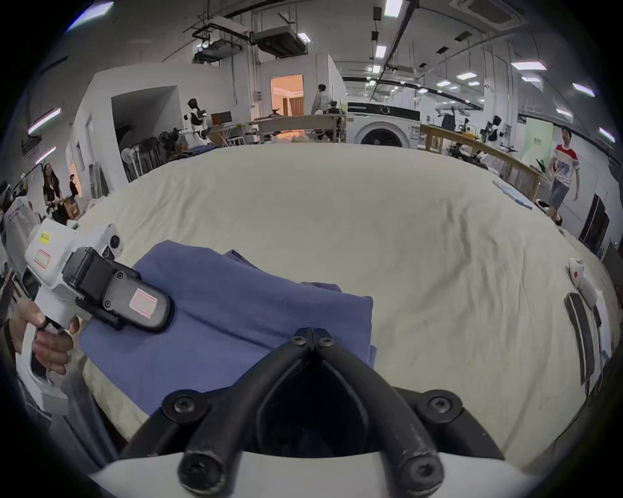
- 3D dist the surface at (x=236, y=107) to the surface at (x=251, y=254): 266 in
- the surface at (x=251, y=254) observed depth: 8 in
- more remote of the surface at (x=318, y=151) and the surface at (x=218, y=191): the surface at (x=318, y=151)
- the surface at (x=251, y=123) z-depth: 54 in
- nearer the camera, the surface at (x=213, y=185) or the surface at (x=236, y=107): the surface at (x=213, y=185)
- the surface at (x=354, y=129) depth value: 48 in
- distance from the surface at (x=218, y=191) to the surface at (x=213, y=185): 2 in
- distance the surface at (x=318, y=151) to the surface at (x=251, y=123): 48 in
